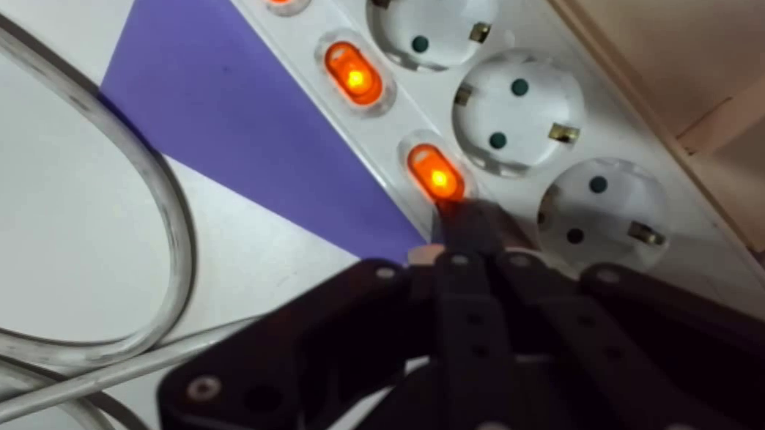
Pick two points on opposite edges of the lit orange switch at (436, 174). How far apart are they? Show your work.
Actual size: about 1.2 cm
Opposite edges: (421, 188), (451, 162)
Size in the image = sqrt((451 - 421)^2 + (188 - 162)^2) = 40 px
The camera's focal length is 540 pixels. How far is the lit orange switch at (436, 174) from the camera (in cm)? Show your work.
Depth = focal length * actual size / size in the image = 540 * 1.2 / 40 = 16.2 cm
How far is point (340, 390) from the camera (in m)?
0.111
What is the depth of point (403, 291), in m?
0.120
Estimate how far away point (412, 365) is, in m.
0.128
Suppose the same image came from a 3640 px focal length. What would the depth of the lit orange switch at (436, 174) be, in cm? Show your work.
Depth = focal length * actual size / size in the image = 3640 * 1.2 / 40 = 109.2 cm
